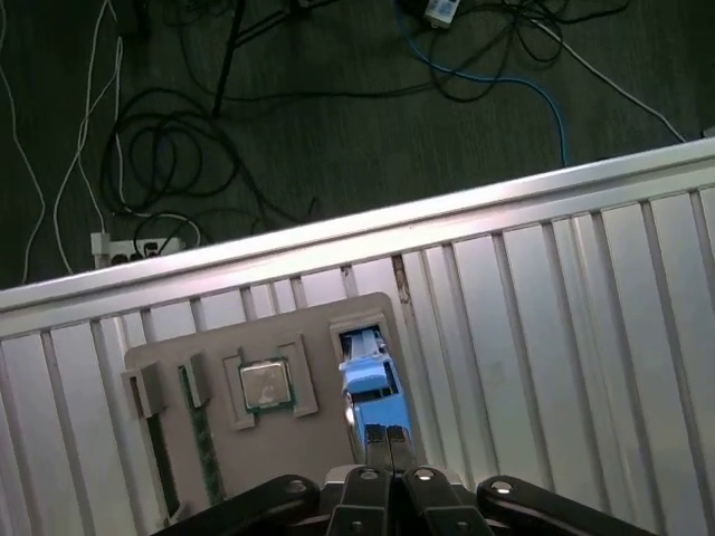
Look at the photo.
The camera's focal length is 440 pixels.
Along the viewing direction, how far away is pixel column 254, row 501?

10.0 cm, roughly.

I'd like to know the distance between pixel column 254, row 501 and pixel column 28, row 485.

Roughly 35.3 cm.

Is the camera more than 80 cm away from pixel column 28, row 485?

No.

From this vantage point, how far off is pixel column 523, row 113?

I'd estimate 118.1 cm.

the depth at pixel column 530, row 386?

Maybe 34.4 cm.

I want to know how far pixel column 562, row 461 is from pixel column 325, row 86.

~108.8 cm

